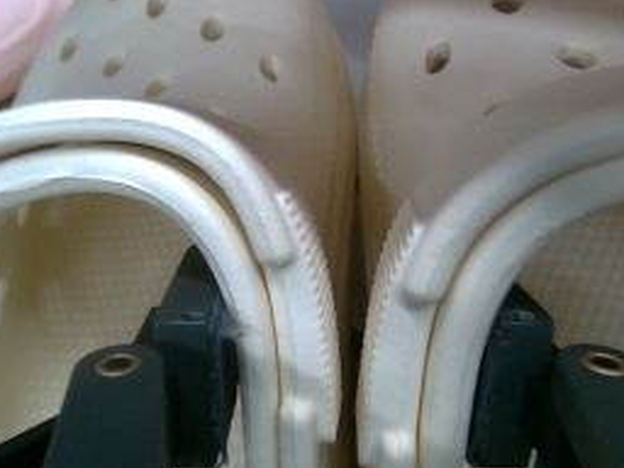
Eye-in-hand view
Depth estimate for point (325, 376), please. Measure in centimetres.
It's roughly 7.9 centimetres from the lens.
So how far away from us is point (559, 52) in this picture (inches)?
Somewhere near 3.9 inches.
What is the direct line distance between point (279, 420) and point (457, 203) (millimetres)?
42 millimetres
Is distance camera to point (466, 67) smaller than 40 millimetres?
no
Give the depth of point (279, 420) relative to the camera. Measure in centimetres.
Depth: 8.0 centimetres.
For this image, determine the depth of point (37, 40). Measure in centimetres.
Maybe 23.4 centimetres.
